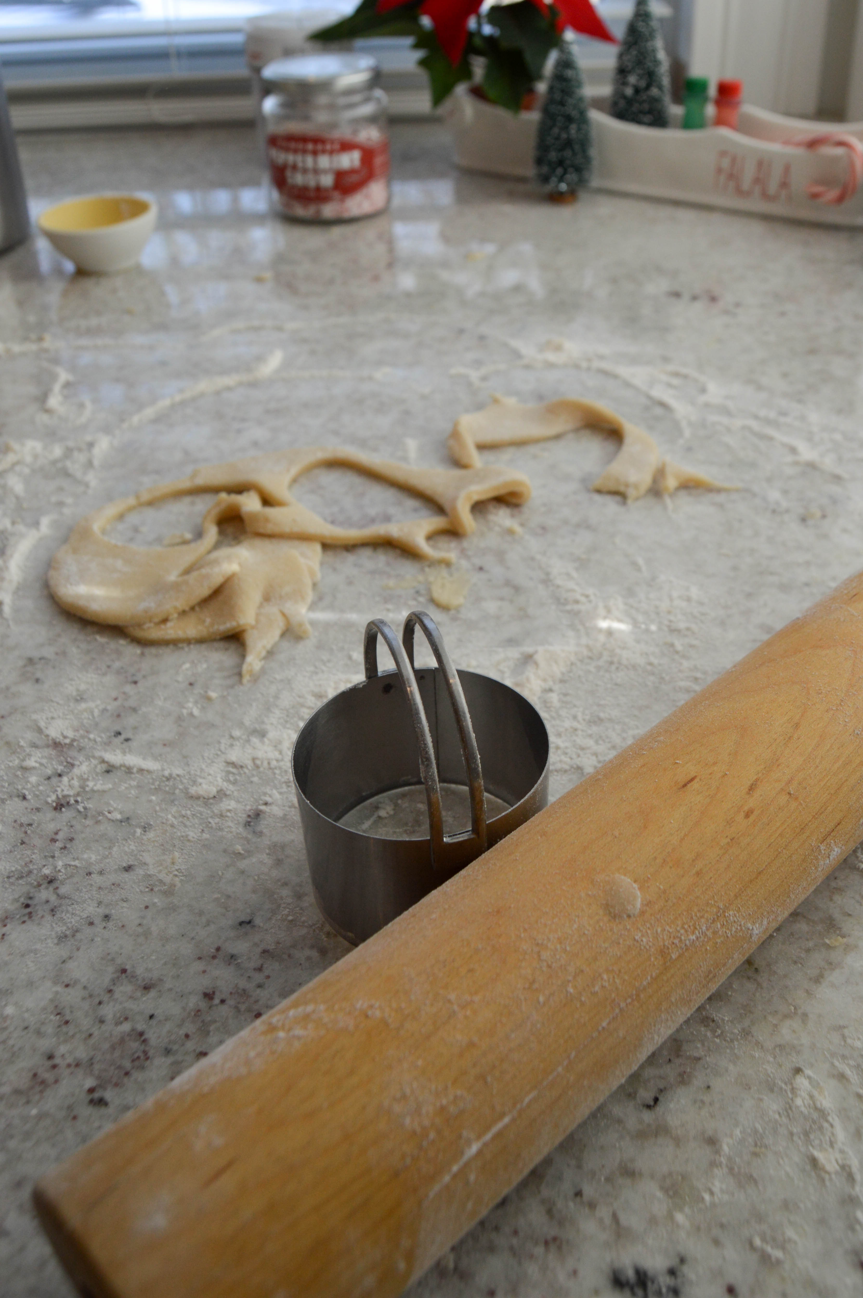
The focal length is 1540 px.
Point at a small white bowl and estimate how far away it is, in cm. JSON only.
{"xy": [100, 230], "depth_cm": 99.1}
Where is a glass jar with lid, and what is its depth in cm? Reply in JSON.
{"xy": [327, 136], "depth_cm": 103.6}
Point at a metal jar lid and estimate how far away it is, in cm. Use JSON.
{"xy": [322, 74], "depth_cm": 101.1}
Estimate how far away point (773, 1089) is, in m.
0.526
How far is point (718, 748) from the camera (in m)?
0.549
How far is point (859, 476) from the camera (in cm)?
76.8
